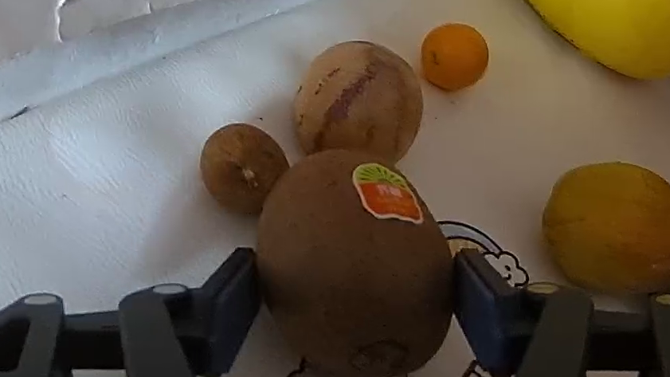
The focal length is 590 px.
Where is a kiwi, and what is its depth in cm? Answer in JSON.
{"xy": [355, 265], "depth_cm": 12.3}
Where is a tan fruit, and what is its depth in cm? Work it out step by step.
Location: (359, 96)
Edge pixels: (296, 93), (422, 106)
Span in the image = √((422 - 296)² + (106 - 93)²) = 127 px
Real span ≈ 4.6 cm
Depth = focal length × real span / span in the image = 590 × 4.6 / 127 = 21.4 cm
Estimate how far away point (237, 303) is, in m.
0.116
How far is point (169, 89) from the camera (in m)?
0.206
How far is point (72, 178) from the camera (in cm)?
16.2
